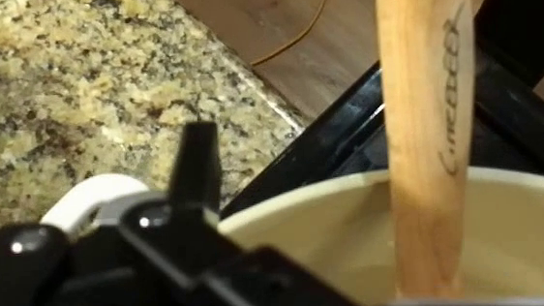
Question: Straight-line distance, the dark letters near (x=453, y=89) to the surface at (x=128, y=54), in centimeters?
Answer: 26

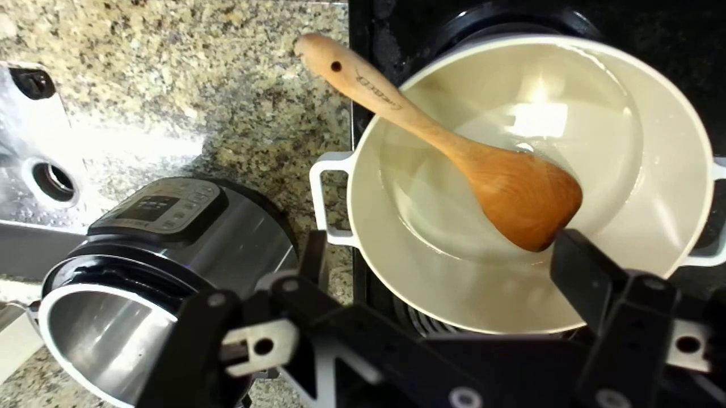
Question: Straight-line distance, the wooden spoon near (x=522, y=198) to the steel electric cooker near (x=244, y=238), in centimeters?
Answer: 29

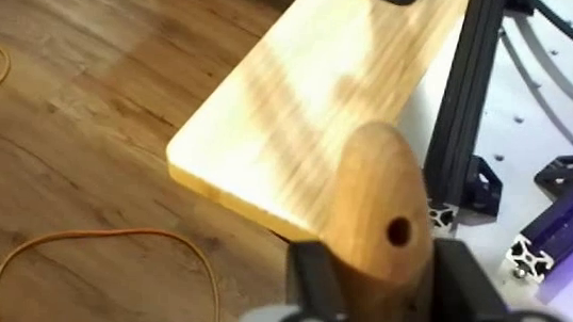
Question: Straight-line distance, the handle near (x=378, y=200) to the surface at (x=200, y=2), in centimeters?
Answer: 196

